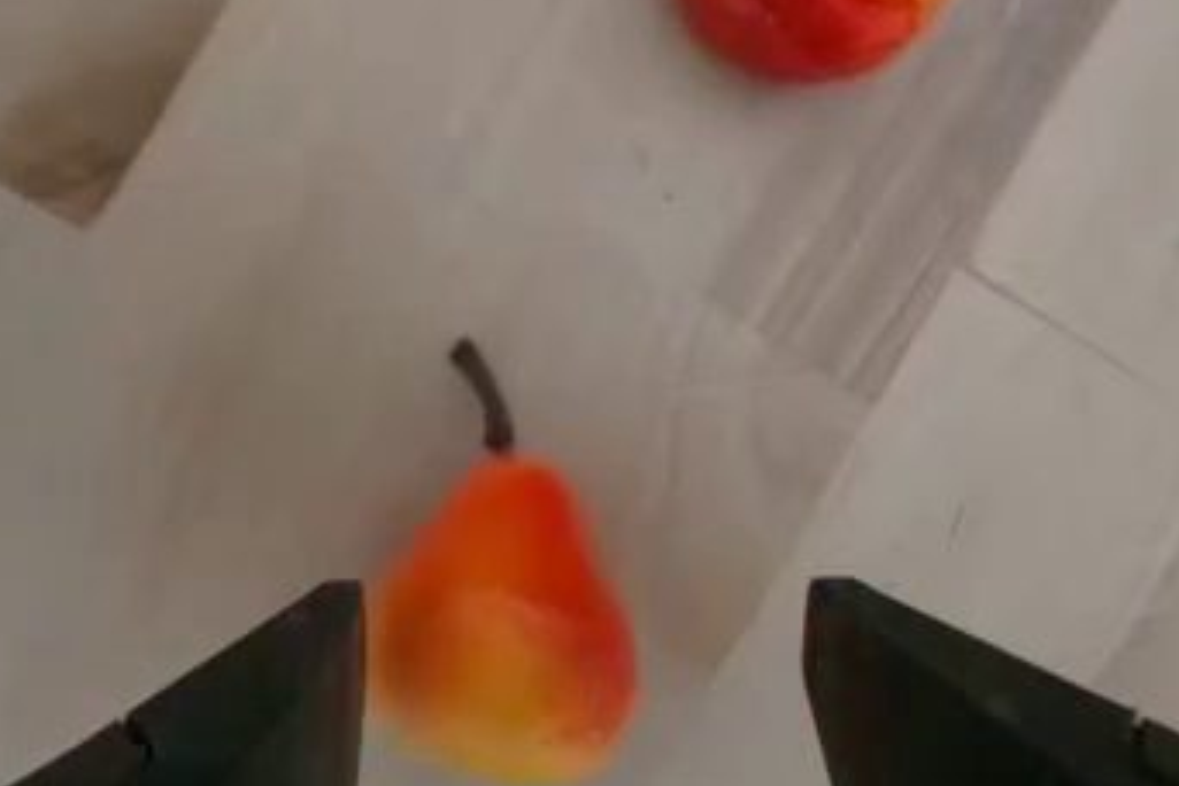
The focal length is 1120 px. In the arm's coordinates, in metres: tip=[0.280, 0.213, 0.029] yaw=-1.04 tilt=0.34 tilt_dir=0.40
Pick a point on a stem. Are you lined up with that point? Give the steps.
Stem: pixel (491, 408)
Spot straight below the gripper: (567, 606)
Gap right in the picture ≈ -0.008 m
Gap up in the picture ≈ 0.021 m
Picture right, in the arm's axes = (cos(yaw), sin(yaw)) = (cos(-1.04), sin(-1.04)) = (0.506, -0.862)
Picture up, in the arm's axes = (-sin(yaw), cos(yaw)) = (0.862, 0.506)
Move = gap right × picture right + gap up × picture up = -0.008 × (0.506, -0.862) + 0.021 × (0.862, 0.506) = (0.014, 0.018) m
Target = tip + move = (0.280, 0.213) + (0.014, 0.018) = (0.294, 0.231) m
Distance to move = √(0.014² + 0.018²) = 0.023 m
Lined up (within 0.02 m)? 0.023 ≥ 0.02, so no
